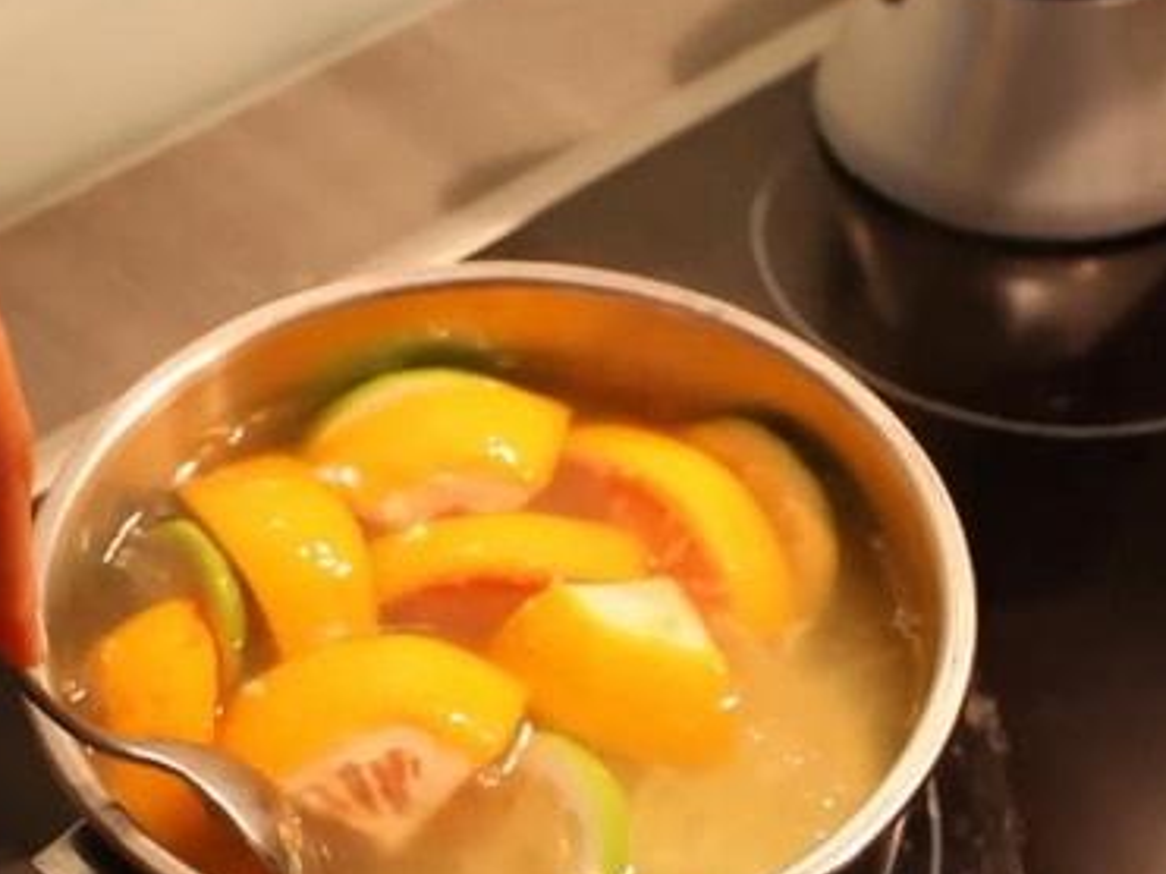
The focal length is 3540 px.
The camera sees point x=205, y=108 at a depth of 96.5 cm.
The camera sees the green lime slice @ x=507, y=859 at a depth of 68.0 cm.
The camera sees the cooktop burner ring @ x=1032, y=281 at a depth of 87.7 cm.
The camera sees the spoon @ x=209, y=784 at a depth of 65.8 cm.
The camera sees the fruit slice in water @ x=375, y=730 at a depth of 68.8 cm.
